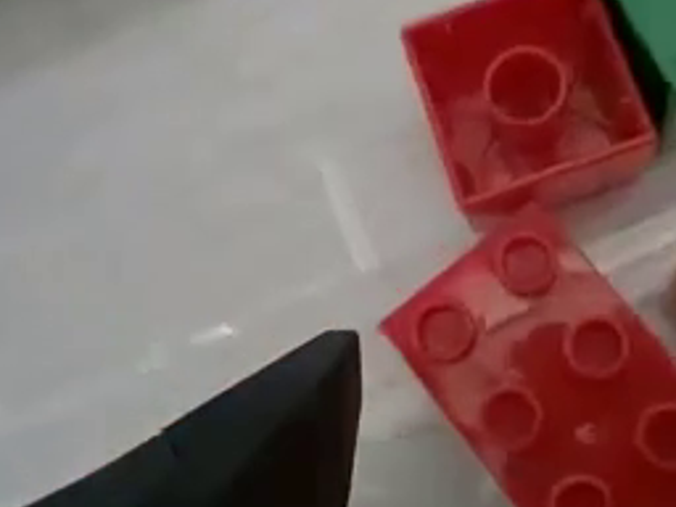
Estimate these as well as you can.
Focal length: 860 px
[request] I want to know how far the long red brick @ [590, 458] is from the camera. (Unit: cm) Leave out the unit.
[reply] 12.4
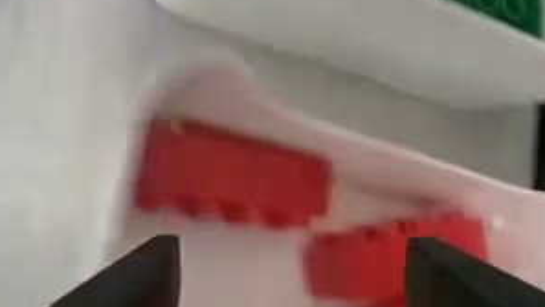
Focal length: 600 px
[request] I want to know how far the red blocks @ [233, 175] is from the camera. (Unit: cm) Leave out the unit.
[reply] 19.3
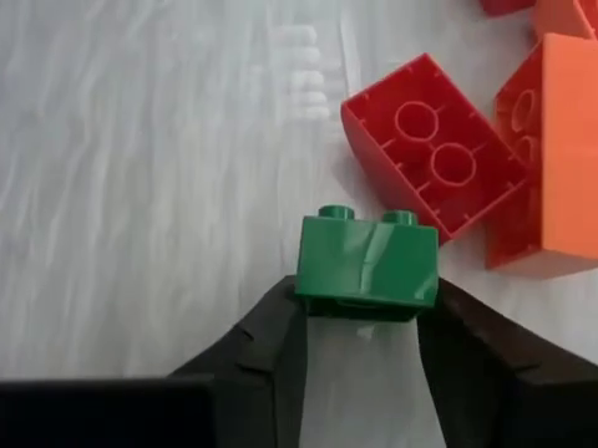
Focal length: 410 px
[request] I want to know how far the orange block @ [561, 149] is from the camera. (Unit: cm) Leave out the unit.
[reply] 10.1
